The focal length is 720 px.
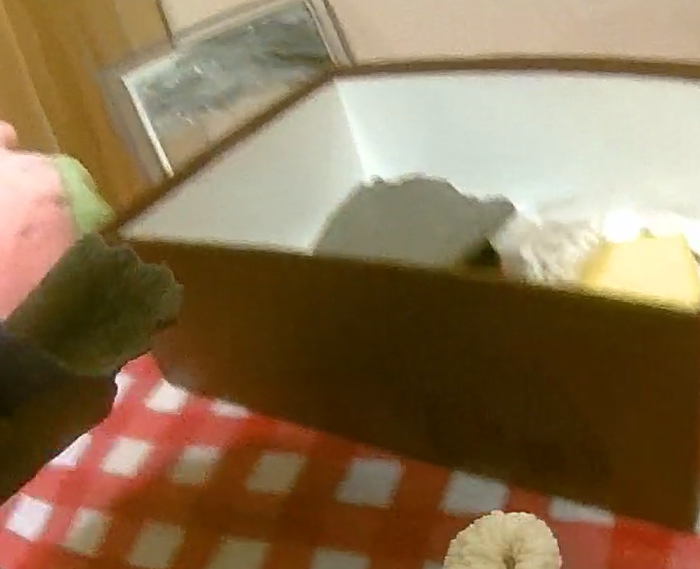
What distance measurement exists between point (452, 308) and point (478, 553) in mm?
141

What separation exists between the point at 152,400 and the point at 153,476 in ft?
0.237

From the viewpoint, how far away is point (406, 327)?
29.3 cm

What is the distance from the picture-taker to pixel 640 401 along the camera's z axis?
241mm

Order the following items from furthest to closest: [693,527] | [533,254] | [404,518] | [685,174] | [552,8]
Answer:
[552,8] > [685,174] > [533,254] > [404,518] > [693,527]

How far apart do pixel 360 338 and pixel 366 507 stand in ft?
0.278

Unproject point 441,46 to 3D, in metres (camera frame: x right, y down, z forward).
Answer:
(0.079, -0.232, 0.677)

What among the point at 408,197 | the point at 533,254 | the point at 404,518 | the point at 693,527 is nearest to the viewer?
the point at 693,527

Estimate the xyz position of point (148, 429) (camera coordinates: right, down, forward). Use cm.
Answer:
(-13.0, 8.6, 44.6)

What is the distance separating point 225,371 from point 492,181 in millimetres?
247

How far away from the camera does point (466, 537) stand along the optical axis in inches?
5.62

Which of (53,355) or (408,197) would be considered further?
(408,197)

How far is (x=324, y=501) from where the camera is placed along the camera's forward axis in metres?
0.350

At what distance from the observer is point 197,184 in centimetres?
47.8

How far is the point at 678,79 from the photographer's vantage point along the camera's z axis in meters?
0.402

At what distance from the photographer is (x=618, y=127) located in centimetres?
44.6

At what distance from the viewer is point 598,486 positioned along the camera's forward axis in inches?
11.17

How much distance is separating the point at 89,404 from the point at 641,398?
0.187 m

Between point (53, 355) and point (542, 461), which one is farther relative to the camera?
point (542, 461)

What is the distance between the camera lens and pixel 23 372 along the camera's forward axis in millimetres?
206

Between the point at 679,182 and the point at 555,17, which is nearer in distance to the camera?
the point at 679,182

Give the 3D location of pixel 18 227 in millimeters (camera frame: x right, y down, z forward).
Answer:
(-239, -50, 487)

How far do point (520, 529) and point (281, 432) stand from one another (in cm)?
27.4
